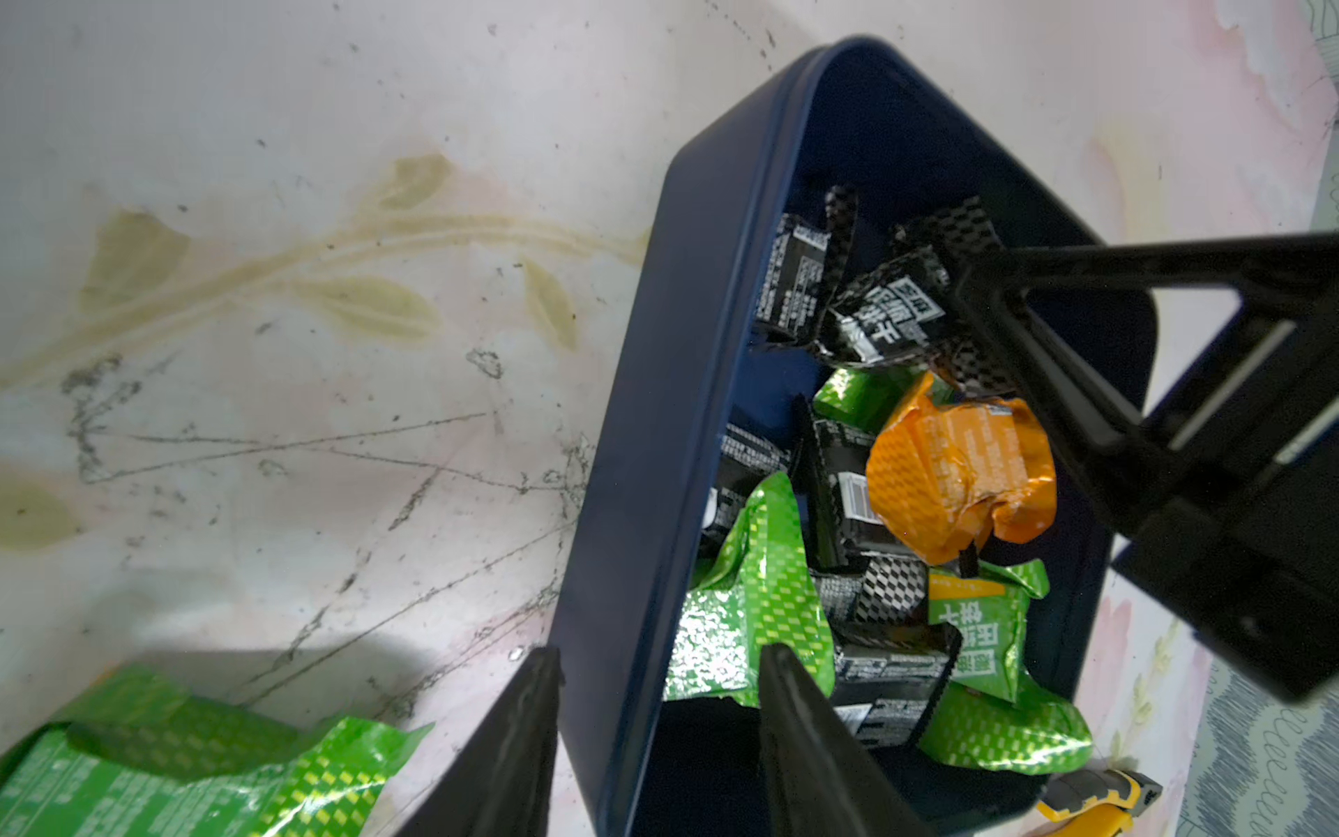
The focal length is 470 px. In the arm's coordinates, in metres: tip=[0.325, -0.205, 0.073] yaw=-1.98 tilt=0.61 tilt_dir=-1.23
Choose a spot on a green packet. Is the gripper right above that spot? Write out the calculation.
Green packet: at (750, 605)
Where the gripper would land: (658, 671)
Error right in the image ≈ 0.041 m
Error up in the image ≈ -0.005 m, ignoring height (the point only appears above the landing spot because of the viewpoint)
Image right, in the arm's axes = (cos(yaw), sin(yaw)) = (cos(-1.98), sin(-1.98)) = (-0.398, -0.917)
Image up, in the arm's axes = (-sin(yaw), cos(yaw)) = (0.917, -0.398)
Move = error right × image right + error up × image up = 0.041 × (-0.398, -0.917) + (-0.005) × (0.917, -0.398) = (-0.021, -0.036) m
Target = tip + move = (0.325, -0.205) + (-0.021, -0.036) = (0.304, -0.241) m
Distance to move = √((-0.021)² + (-0.036)²) = 0.042 m
Lined up (within 0.02 m)? 0.042 ≥ 0.02, so no
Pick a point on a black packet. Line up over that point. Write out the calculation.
Black packet: at (895, 660)
Where the gripper would land: (658, 671)
Error right in the image ≈ 0.100 m
Error up in the image ≈ -0.035 m, ignoring height (the point only appears above the landing spot because of the viewpoint)
Image right, in the arm's axes = (cos(yaw), sin(yaw)) = (cos(-1.98), sin(-1.98)) = (-0.398, -0.917)
Image up, in the arm's axes = (-sin(yaw), cos(yaw)) = (0.917, -0.398)
Move = error right × image right + error up × image up = 0.100 × (-0.398, -0.917) + (-0.035) × (0.917, -0.398) = (-0.072, -0.078) m
Target = tip + move = (0.325, -0.205) + (-0.072, -0.078) = (0.253, -0.283) m
Distance to move = √((-0.072)² + (-0.078)²) = 0.106 m
Lined up to begin with (within 0.02 m)? 0.106 ≥ 0.02, so no
